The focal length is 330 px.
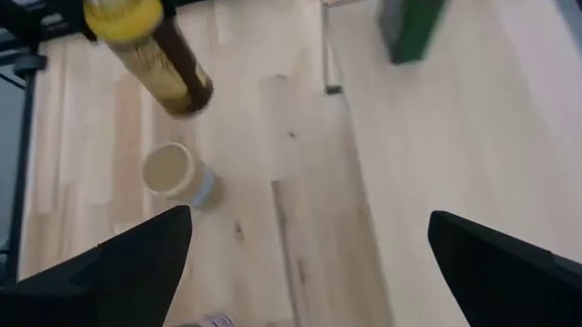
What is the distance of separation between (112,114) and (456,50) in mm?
462

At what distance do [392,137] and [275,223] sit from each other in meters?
0.196

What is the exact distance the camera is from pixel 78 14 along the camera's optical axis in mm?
194

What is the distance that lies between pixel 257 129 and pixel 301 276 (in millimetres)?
201

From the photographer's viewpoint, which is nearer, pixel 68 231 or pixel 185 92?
pixel 185 92

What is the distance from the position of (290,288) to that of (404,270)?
179 millimetres

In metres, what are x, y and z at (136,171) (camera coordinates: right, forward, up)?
(-0.218, 0.455, -0.011)

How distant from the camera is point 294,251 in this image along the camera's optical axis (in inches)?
15.60

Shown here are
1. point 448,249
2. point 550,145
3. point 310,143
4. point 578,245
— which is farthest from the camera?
point 310,143

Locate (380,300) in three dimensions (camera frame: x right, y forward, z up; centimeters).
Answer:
(10.0, 36.9, -15.4)

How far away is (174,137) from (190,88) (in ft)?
0.725

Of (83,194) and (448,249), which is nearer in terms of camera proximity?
(448,249)

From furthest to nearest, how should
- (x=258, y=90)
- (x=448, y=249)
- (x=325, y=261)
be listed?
1. (x=258, y=90)
2. (x=325, y=261)
3. (x=448, y=249)

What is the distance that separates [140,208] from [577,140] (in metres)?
0.467

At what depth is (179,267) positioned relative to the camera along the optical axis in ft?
0.313

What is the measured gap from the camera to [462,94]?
0.913ft

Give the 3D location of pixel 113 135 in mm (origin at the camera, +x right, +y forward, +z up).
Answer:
(-264, 477, 41)

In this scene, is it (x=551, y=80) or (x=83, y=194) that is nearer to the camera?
(x=551, y=80)

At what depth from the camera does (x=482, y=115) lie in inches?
10.65

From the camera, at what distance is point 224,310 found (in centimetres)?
38.4

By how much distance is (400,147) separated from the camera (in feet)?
0.885

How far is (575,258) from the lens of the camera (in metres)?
0.230

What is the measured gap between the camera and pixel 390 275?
24.0cm
